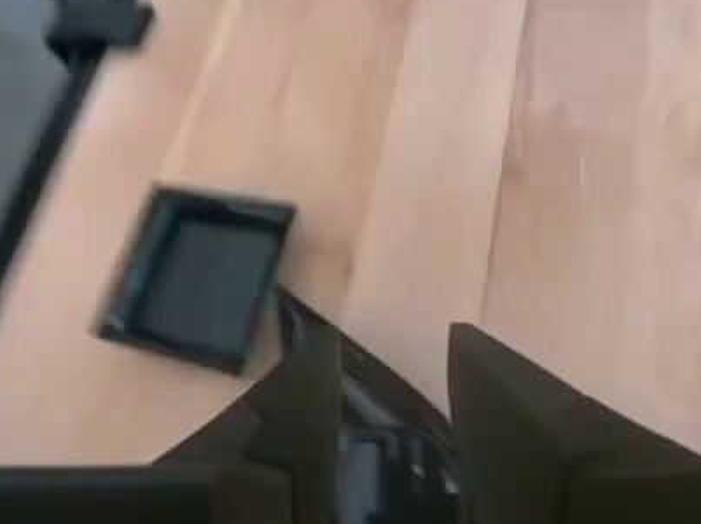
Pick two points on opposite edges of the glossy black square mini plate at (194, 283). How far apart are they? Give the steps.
Real span ≈ 6.0 cm
Opposite edges: (171, 354), (220, 196)
Span in the image = √((220 − 171)² + (354 − 196)²) = 165 px
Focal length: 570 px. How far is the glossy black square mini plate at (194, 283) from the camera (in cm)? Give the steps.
Distance = focal length × real span ÷ span in the image = 570 × 6.0 ÷ 165 = 20.7 cm
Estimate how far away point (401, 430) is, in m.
0.161
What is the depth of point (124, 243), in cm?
23.1
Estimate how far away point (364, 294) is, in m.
0.196
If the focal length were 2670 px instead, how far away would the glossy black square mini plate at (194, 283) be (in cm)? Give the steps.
Distance = focal length × real span ÷ span in the image = 2670 × 6.0 ÷ 165 = 97.1 cm
